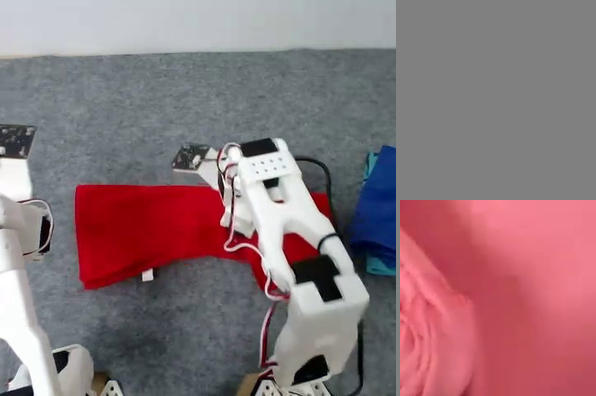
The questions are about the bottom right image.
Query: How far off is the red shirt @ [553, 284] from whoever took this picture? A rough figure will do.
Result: 0.13 m
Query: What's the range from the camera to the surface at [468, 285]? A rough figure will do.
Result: 0.13 m
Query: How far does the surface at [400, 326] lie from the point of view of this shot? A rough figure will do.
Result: 0.12 m
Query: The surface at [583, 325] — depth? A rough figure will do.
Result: 0.13 m
